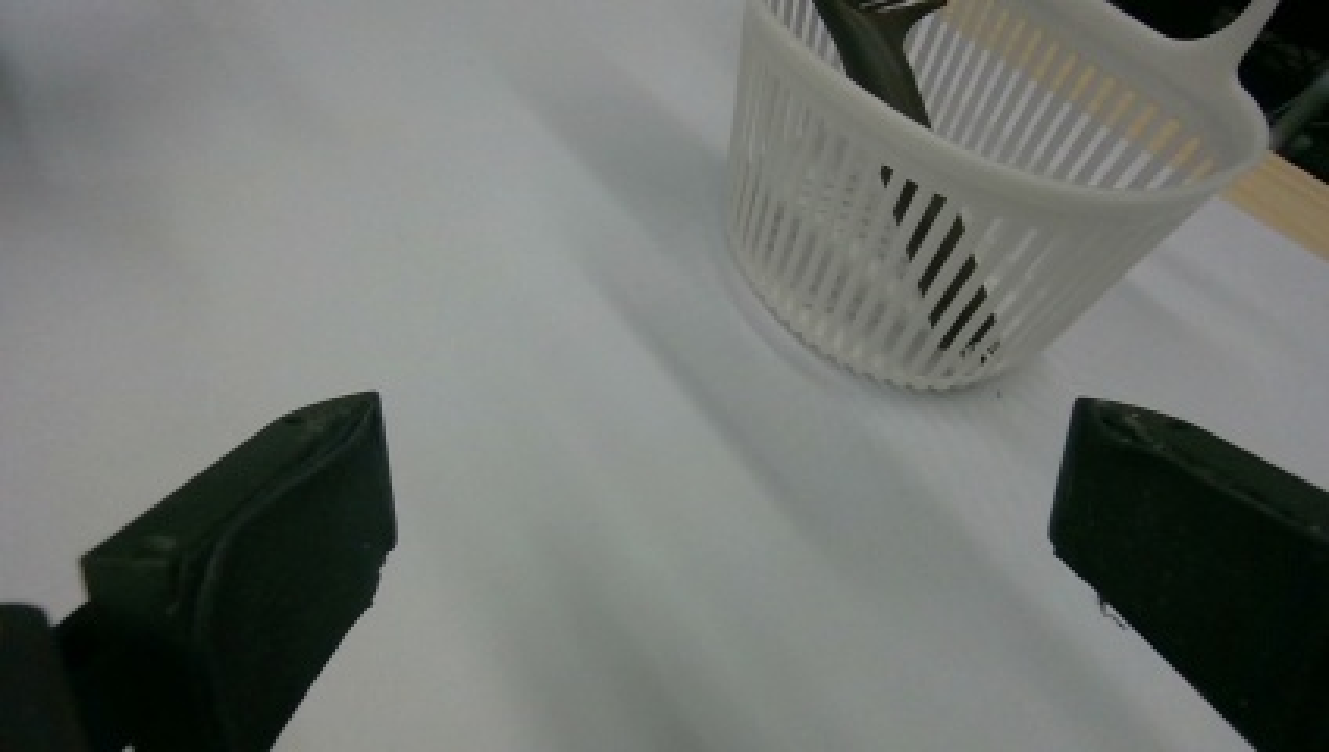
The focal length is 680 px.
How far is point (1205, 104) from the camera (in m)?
0.17
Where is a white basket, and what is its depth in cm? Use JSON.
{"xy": [1101, 126], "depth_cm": 20.4}
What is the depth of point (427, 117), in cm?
29.1
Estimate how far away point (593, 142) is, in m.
0.29
